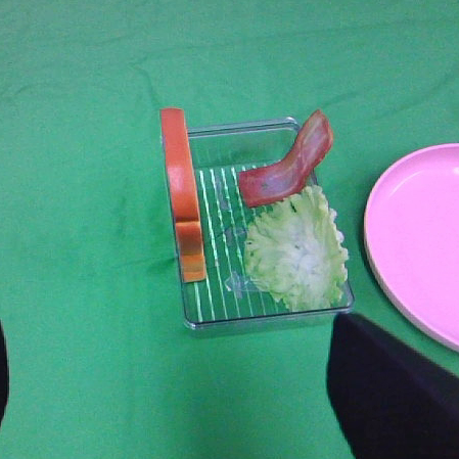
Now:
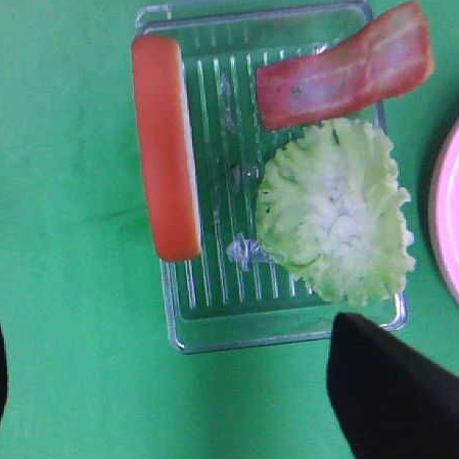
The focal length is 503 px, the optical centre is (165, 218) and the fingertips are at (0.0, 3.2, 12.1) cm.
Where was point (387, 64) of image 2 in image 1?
[311, 147]
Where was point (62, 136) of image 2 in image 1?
[110, 214]
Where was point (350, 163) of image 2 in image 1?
[303, 219]
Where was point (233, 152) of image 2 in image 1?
[226, 221]
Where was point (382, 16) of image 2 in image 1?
[304, 124]
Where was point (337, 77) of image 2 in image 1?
[289, 172]
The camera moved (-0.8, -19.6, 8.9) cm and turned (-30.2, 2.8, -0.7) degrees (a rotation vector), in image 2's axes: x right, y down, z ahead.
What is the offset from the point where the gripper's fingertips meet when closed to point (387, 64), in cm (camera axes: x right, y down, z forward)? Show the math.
Match in image 1: (311, 147)
Lens distortion: small
With the camera's turn undone = (311, 147) rotated by (30.2, -2.8, 0.7) degrees = (321, -172)
Disparity in y = -172 - 64 = -236 px
Pixels from centre = -172 - 218 = -390 px
Depth = (focal length * move down - pixels from centre * move ahead) / disparity = (503 * (-19.6) - (-390) * 8.9) / (-236) = (-9858.8 - (-3471)) / (-236) = -6387.8 / (-236) = 27.1 cm
Right of the camera ≈ 11.8 cm
Down from the camera ≈ -8.2 cm
Offset = (right, down, depth) - fingertips = (11.8, -8.2, 27.1) - (0.0, 3.2, 12.1) = (11.8, -11.4, 15.0) cm
If I closed now, would that point be between the fingertips? no
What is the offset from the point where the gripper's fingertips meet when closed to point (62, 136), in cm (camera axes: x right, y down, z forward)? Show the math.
Match in image 1: (110, 214)
Lens distortion: small
With the camera's turn undone = (110, 214) rotated by (30.2, -2.8, 0.7) degrees = (75, -82)
Disparity in y = -82 - 136 = -218 px
Pixels from centre = -82 - 218 = -300 px
Depth = (focal length * move down - pixels from centre * move ahead) / disparity = (503 * (-19.6) - (-300) * 8.9) / (-218) = (-9858.8 - (-2670)) / (-218) = -7188.8 / (-218) = 33.0 cm
Right of the camera = (x - centre x) * depth / focal length = (62 - 165) * 33.0 / 503 = -6.8 cm
Down from the camera = (y - centre y) * depth / focal length = (136 - 218) * 33.0 / 503 = -5.4 cm
Offset = (right, down, depth) - fingertips = (-6.8, -5.4, 33.0) - (0.0, 3.2, 12.1) = (-6.8, -8.6, 20.9) cm
If I closed now, would that point be between the fingertips? no
